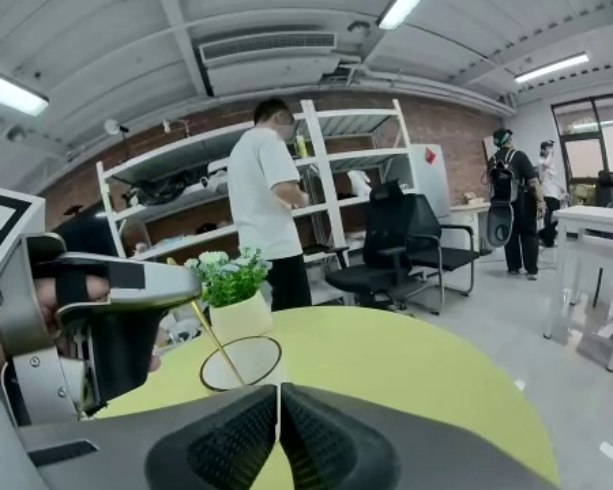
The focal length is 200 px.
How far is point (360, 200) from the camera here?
6.921 feet

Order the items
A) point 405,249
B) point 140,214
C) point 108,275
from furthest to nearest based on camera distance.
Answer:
point 140,214
point 405,249
point 108,275

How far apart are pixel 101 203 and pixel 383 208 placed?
2987 mm

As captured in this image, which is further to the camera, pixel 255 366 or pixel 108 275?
pixel 255 366

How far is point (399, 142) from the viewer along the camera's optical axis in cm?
248.0

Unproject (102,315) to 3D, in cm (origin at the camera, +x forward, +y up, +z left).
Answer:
(9.8, -4.4, 14.2)

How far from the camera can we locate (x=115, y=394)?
0.307ft

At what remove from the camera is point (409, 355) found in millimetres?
275

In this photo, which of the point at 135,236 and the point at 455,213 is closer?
the point at 135,236

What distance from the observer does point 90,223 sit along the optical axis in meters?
1.69

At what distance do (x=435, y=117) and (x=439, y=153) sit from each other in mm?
1484

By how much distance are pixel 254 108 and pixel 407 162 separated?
1.96 m

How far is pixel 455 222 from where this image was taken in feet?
8.98

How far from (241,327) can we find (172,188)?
1730 mm

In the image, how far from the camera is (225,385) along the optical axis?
169 mm

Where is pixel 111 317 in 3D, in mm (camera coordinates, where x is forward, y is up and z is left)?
(105, -48, 142)

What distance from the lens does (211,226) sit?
5.955ft

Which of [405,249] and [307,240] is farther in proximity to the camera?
[307,240]

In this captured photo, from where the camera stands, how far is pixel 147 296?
0.389 ft

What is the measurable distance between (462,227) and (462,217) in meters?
1.16

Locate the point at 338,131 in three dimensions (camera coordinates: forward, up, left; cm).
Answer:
(253.4, 143.6, -42.1)

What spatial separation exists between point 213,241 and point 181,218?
49.2 cm

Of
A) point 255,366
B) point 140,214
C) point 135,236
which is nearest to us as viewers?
point 255,366
